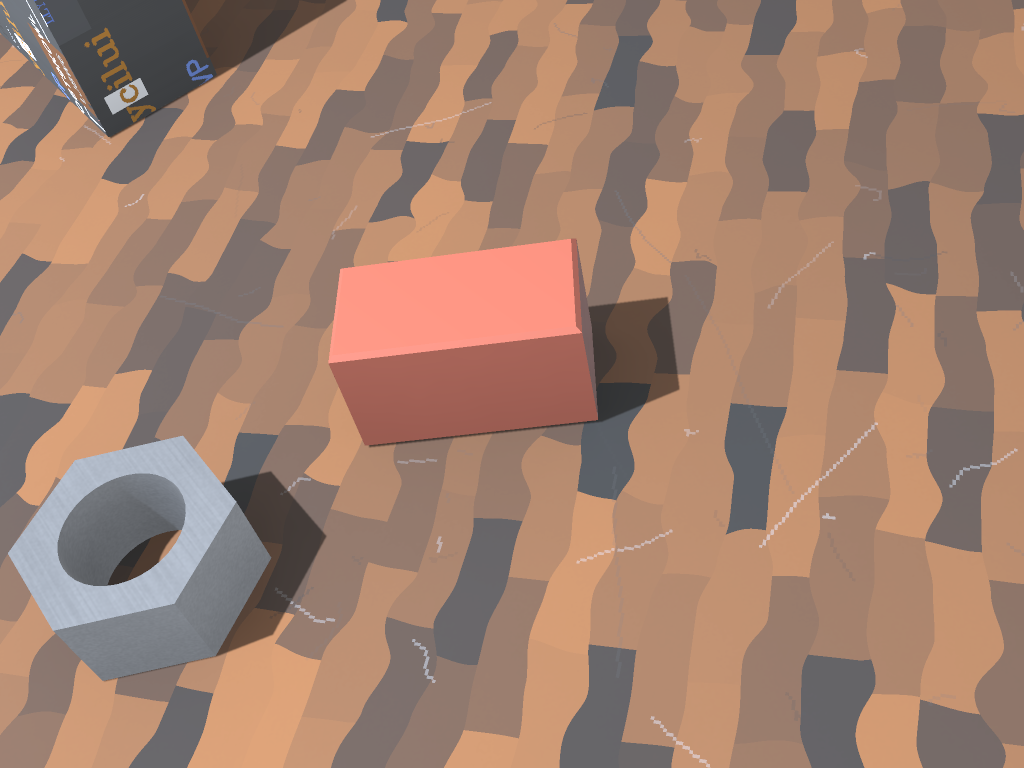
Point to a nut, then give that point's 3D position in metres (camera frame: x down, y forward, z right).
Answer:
(111, 526), at (0.029, 0.232, -0.080)

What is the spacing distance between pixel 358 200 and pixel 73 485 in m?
0.109

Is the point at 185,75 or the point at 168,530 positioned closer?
the point at 168,530

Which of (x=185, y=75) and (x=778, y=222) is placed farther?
(x=185, y=75)

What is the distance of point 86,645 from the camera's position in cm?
21.0

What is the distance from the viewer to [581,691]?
20.2 centimetres

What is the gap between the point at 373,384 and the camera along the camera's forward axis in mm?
229

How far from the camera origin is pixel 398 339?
22.4cm

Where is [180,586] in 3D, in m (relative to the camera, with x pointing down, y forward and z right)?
(0.036, 0.206, -0.059)

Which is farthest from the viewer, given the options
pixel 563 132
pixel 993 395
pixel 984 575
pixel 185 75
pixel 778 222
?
pixel 185 75

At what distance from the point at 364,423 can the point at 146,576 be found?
0.054 meters

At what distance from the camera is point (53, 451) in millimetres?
260

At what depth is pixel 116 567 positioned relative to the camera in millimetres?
237

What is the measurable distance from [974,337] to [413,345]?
0.115 m

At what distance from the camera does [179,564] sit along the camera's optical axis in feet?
0.686

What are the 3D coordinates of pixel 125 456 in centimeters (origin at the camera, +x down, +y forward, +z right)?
(1.4, 22.8, -7.6)

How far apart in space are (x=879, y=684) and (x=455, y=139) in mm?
180

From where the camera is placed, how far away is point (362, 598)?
22.2 cm
